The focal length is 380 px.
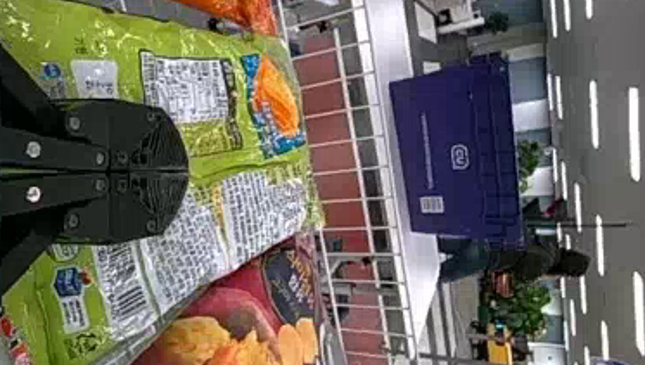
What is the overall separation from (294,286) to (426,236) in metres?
1.189

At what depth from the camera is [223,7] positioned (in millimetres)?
248

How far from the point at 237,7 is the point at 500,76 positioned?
0.904m

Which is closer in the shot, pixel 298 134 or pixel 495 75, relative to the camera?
pixel 298 134

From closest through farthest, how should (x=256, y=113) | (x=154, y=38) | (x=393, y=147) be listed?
(x=154, y=38) < (x=256, y=113) < (x=393, y=147)

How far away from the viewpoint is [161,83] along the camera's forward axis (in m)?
0.176

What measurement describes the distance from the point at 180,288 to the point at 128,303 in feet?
0.089

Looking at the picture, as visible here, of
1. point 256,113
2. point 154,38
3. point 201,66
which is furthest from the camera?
point 256,113

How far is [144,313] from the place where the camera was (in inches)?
6.64

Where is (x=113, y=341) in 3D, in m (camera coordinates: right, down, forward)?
(-0.089, 0.067, 0.157)

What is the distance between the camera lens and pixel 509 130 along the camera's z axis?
101.1 centimetres

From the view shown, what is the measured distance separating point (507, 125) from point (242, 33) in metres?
0.935

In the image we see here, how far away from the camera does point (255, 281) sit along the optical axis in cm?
24.5

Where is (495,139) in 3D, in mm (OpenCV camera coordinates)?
(473, -119, 1032)

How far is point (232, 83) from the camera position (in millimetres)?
215

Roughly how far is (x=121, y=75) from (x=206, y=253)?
0.319 feet

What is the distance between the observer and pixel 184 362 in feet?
0.626

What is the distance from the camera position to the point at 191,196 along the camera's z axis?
0.630 ft

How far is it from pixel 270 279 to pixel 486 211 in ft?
3.235

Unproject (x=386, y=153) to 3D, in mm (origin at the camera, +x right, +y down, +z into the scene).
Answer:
(180, -84, 1067)

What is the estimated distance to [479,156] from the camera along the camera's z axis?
1.066 meters

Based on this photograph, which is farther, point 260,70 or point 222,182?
point 260,70

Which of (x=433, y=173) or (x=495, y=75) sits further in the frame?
(x=433, y=173)
